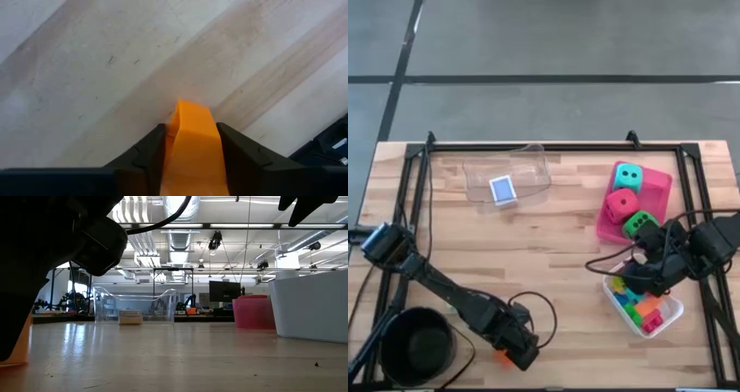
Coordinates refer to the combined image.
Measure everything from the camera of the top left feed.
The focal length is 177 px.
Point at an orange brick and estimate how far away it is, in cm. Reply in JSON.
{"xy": [191, 144], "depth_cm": 7.7}
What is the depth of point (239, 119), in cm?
11.5
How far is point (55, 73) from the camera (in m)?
0.076
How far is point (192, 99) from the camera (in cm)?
9.9
